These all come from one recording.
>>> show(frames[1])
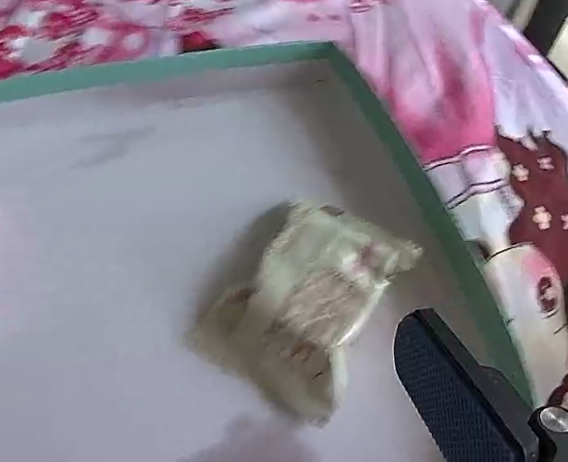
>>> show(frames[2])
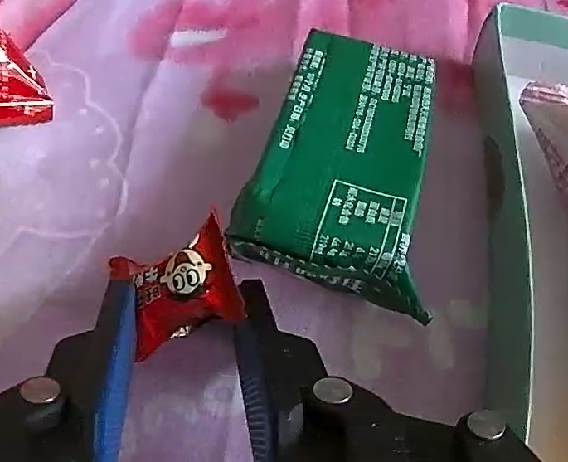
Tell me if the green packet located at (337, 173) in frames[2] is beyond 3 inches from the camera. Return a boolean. True
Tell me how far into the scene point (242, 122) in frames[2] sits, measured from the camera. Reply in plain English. The camera sees point (242, 122) in frames[2] at a depth of 6.1 inches.
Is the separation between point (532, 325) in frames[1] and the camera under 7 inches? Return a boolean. False
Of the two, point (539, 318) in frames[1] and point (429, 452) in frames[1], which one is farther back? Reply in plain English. Measured from the camera, the farther of point (539, 318) in frames[1] and point (429, 452) in frames[1] is point (539, 318) in frames[1].
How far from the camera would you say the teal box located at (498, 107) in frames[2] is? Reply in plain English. The camera sees the teal box located at (498, 107) in frames[2] at a depth of 5.5 inches.
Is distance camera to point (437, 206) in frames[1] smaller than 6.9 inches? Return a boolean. False
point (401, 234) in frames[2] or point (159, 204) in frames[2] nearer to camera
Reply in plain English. Between point (401, 234) in frames[2] and point (159, 204) in frames[2], the one that comes first in depth is point (401, 234) in frames[2].
